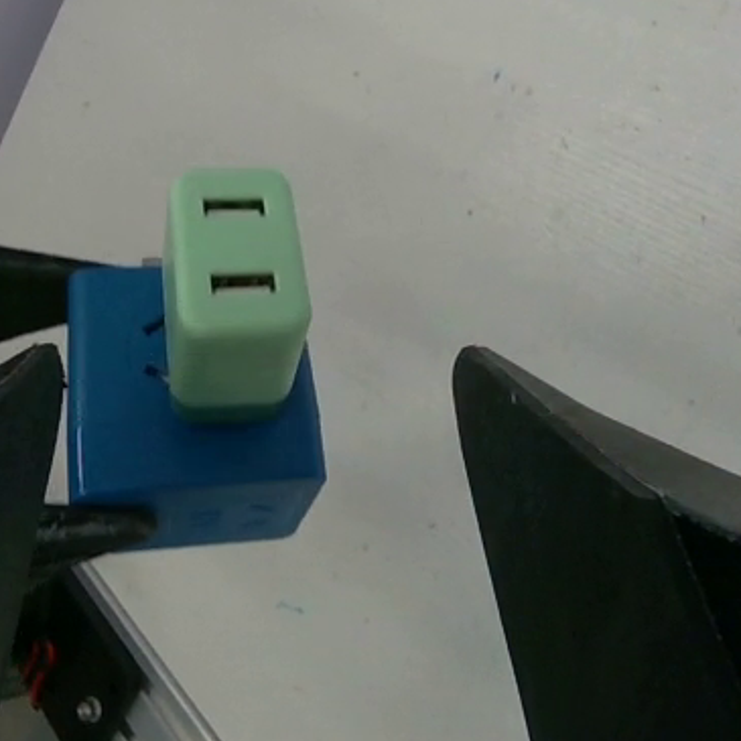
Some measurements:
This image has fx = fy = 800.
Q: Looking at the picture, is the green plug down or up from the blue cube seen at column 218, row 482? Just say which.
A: Up
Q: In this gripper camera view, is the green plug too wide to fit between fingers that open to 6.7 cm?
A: No
